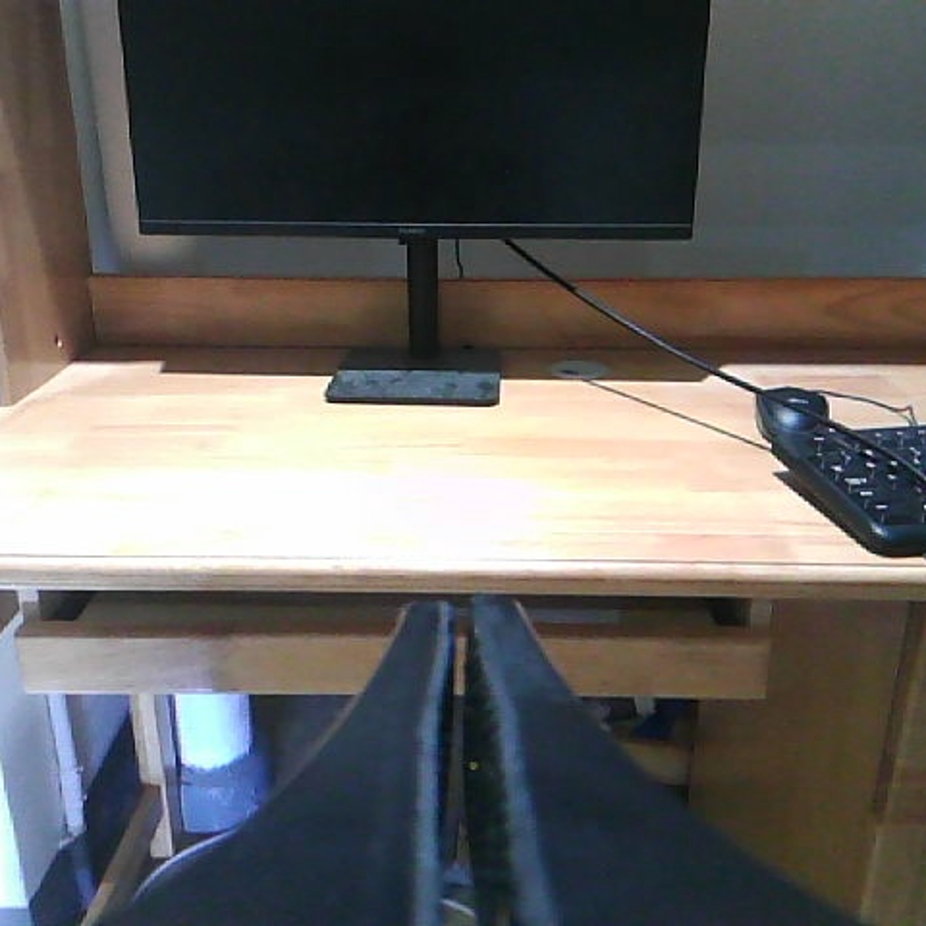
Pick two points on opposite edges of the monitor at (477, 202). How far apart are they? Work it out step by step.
Physical size ≈ 53.6 cm
Opposite edges: (137, 202), (695, 202)
Size in the image = 695 - 137 = 558 px
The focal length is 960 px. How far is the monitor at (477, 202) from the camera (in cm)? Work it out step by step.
Distance = focal length × physical size / size in the image = 960 × 53.6 / 558 = 92.2 cm
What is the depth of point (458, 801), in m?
0.117
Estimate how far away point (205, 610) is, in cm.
67.8
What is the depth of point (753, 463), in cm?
80.6
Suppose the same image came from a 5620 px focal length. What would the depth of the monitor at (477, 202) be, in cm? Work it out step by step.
Distance = focal length × physical size / size in the image = 5620 × 53.6 / 558 = 539.8 cm
